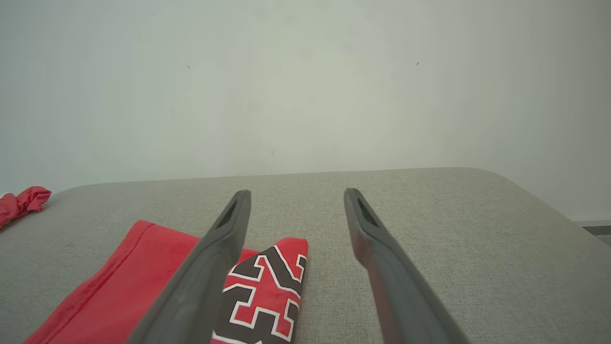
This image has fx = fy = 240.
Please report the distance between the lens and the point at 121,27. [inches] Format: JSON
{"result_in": 22.5}

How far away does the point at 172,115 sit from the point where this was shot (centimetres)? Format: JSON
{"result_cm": 65.5}

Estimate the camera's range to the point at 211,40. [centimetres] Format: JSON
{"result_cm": 57.0}

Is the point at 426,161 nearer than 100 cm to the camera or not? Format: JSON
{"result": true}

